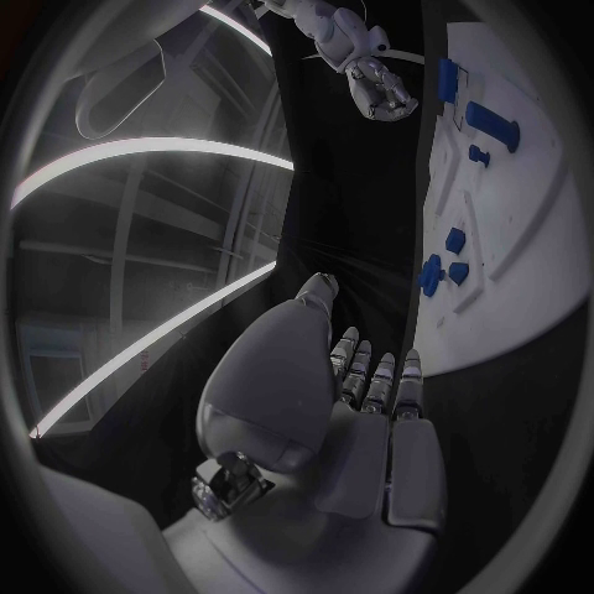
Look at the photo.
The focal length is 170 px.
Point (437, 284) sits 18 cm from the camera.
